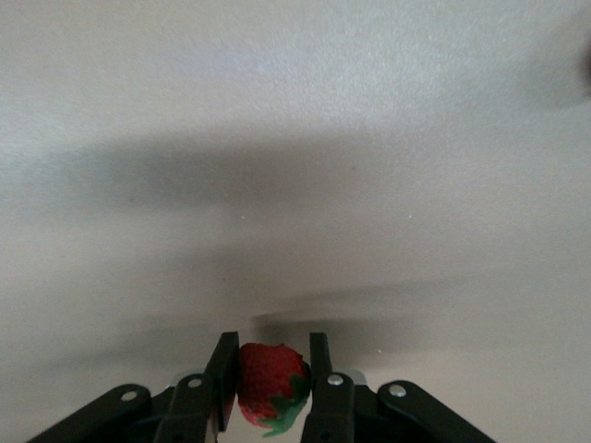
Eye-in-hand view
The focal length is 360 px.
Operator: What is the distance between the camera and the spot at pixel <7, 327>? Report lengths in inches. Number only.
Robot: 7
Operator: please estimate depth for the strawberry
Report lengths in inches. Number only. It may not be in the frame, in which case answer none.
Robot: 5
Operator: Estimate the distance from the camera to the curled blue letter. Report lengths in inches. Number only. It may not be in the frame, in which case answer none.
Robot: none
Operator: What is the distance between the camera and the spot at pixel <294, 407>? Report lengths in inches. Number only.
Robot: 5
